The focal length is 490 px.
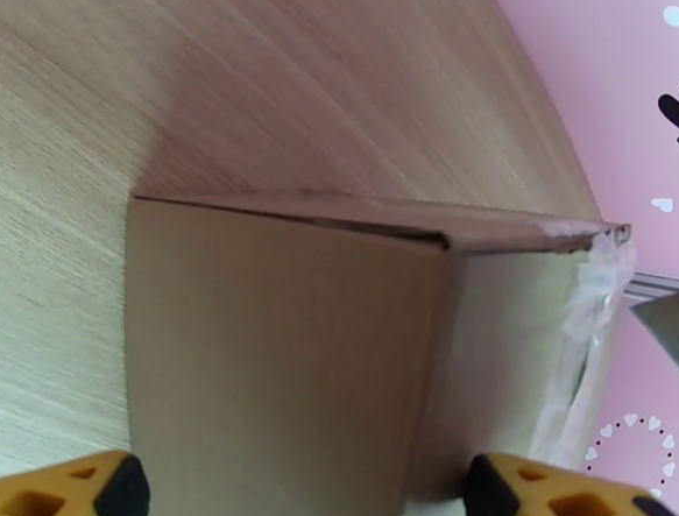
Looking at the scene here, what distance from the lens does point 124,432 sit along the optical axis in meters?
0.211

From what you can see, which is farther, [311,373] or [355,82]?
[355,82]

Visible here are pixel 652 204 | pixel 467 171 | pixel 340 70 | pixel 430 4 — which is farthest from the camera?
pixel 652 204

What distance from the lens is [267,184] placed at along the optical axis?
0.248m

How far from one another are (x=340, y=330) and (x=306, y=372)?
15mm

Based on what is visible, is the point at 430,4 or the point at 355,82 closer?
the point at 355,82

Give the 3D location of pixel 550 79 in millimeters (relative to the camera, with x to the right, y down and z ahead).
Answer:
(224, -182, 450)

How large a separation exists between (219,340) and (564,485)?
100 mm

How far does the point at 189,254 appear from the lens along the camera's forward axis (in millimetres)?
150

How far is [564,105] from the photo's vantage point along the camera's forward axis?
0.475 metres

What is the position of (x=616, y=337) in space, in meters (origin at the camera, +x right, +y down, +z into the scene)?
(0.491, 0.142, 0.745)

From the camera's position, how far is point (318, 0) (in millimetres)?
250

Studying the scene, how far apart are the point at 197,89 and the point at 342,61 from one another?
3.79 inches

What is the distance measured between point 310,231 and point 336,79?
189mm

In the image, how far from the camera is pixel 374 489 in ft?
0.301

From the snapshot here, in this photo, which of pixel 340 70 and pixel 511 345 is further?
pixel 340 70

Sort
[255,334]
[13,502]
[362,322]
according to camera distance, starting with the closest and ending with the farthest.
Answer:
[13,502], [362,322], [255,334]

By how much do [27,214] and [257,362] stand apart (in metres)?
0.123

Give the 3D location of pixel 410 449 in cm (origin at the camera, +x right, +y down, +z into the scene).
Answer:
(1.4, 3.6, 8.6)

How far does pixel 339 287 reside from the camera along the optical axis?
0.099m

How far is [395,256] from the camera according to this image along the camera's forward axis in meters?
0.088

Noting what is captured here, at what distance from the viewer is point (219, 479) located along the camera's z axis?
142mm

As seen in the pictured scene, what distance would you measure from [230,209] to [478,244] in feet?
0.238
